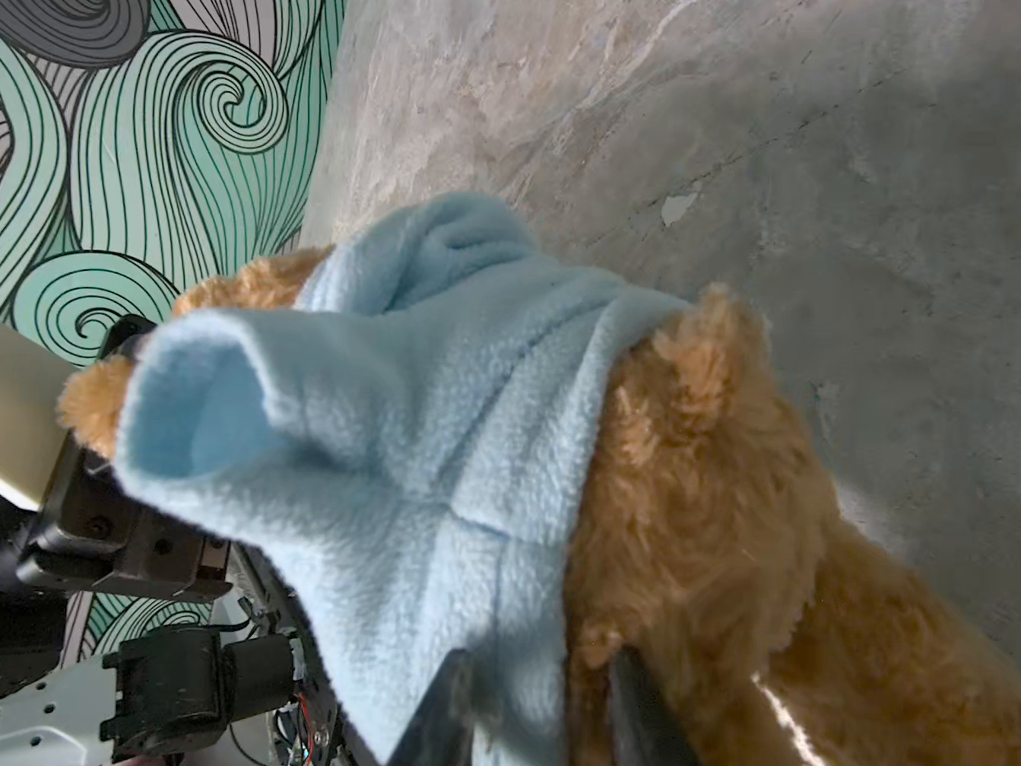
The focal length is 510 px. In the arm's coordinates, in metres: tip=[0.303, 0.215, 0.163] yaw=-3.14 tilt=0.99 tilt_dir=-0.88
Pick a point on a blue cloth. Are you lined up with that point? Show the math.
Blue cloth: at (372, 430)
Going straight down, the gripper lands at: (532, 676)
Gap right in the image ~ -0.013 m
Gap up in the image ~ 0.041 m
Image right, in the arm's axes = (cos(yaw), sin(yaw)) = (cos(-3.14), sin(-3.14)) = (-1.000, -0.002)
Image up, in the arm's axes = (-sin(yaw), cos(yaw)) = (0.002, -1.000)
Move = gap right * image right + gap up * image up = -0.013 * (-1.000, -0.002) + 0.041 * (0.002, -1.000) = (0.013, -0.041) m
New position = tip + move = (0.303, 0.215) + (0.013, -0.041) = (0.316, 0.174) m
Distance to move = sqrt(0.013**2 + (-0.041)**2) = 0.043 m
Lined up (within 0.02 m)? 0.043 >= 0.02, so no
